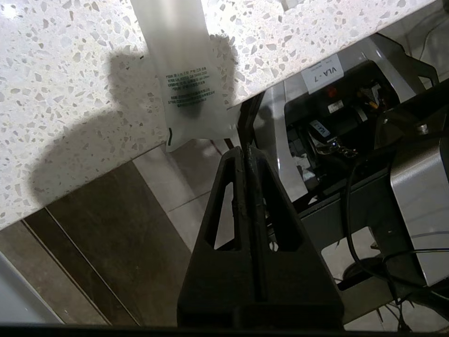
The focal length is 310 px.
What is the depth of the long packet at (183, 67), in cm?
16.3
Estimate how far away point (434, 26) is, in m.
0.954
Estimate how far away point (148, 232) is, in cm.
91.4
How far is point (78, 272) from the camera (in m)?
0.526
